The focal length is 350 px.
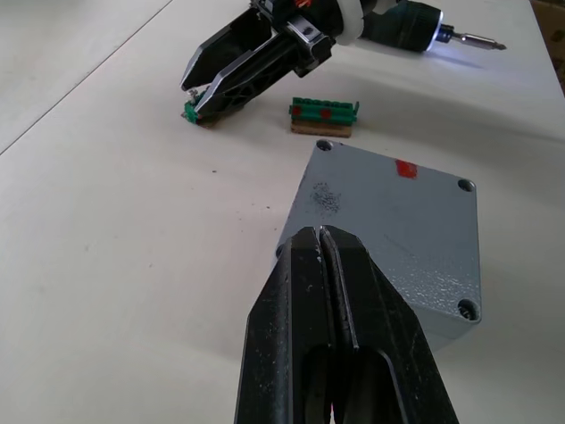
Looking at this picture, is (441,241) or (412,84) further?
(412,84)

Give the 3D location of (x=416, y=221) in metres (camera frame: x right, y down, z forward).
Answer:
(0.056, 0.004, 0.147)

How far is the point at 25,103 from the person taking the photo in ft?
0.817

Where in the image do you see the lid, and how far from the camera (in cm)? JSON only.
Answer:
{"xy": [391, 220], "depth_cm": 14.6}

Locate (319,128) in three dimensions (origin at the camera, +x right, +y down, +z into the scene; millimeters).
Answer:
(27, -61, 254)

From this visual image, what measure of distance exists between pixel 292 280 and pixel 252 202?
5.90 inches

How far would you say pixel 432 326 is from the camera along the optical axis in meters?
0.132

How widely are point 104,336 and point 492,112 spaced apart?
0.323 metres

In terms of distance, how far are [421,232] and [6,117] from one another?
27.5cm

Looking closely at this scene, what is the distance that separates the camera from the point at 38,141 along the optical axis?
0.751 ft

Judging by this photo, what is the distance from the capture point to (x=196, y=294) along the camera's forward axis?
17.7cm

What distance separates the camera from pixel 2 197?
200 mm

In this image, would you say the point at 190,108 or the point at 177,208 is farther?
the point at 190,108

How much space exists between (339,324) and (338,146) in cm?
12.1

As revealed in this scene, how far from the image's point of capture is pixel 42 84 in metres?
0.263

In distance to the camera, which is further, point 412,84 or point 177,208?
point 412,84

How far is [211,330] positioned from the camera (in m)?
0.166

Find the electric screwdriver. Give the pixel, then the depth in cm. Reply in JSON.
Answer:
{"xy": [426, 32], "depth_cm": 31.9}

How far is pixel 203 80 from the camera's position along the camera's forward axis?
0.847 feet
